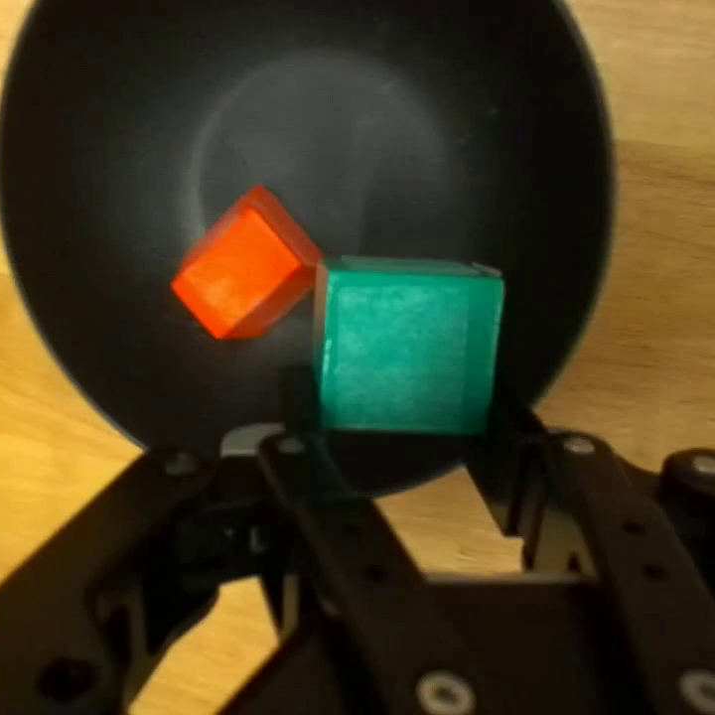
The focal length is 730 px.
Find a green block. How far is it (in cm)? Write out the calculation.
Position in the image: (405, 311)
Endpoints: (314, 342), (496, 349)
Apparent size = √((496 - 314)² + (349 - 342)²) = 182 px
True size ≈ 3.7 cm
Distance from the camera = focal length · true size / apparent size = 730 · 3.7 / 182 = 14.8 cm
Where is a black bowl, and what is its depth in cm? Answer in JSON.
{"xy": [405, 110], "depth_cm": 23.9}
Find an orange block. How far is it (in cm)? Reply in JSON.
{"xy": [246, 274], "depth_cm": 23.9}
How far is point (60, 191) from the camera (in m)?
0.22
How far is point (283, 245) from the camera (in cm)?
23.2
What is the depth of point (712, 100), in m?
0.21
